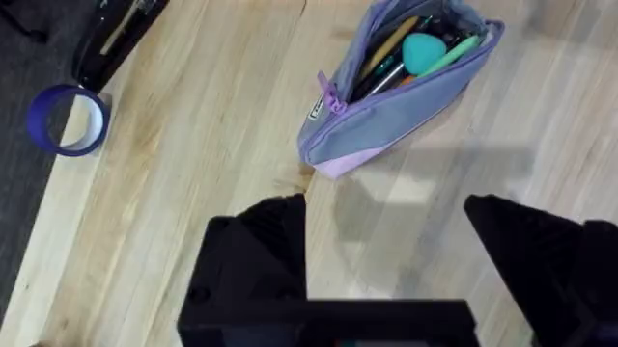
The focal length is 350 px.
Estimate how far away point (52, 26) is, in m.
1.820
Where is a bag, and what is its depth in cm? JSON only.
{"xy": [349, 131], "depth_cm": 33.6}
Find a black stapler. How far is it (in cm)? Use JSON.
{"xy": [123, 17], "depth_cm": 48.2}
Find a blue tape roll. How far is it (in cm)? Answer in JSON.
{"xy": [63, 91], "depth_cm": 45.3}
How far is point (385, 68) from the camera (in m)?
0.365
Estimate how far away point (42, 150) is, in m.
1.843
